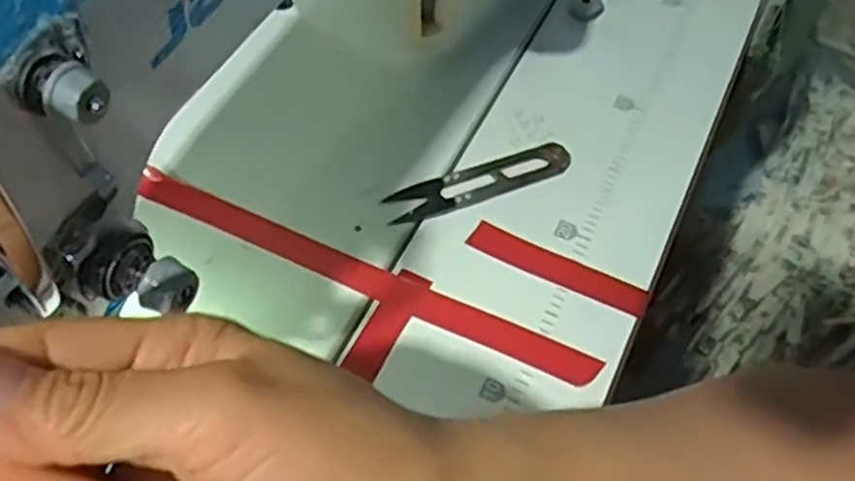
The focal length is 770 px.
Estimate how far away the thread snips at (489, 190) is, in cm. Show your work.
Endpoints: (382, 203), (564, 147)
Real size ~ 10.2 cm
Apparent size = sqrt((564 - 382)**2 + (203 - 147)**2) = 190 px
Distance from the camera = focal length * real size / apparent size = 770 * 10.2 / 190 = 41.3 cm
